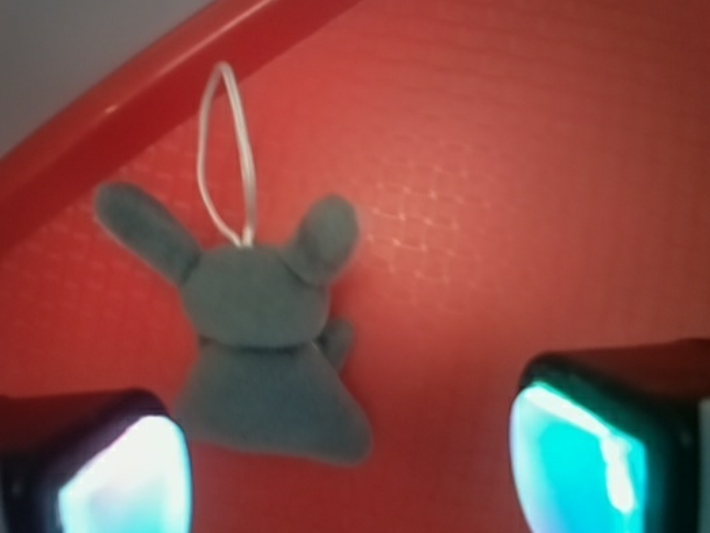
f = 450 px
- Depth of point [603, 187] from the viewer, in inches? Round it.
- 5 in
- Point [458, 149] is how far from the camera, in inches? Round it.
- 5 in
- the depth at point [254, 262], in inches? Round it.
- 4 in
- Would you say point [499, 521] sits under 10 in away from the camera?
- yep
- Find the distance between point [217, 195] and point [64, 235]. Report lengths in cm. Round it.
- 5 cm
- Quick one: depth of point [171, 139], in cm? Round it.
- 14 cm
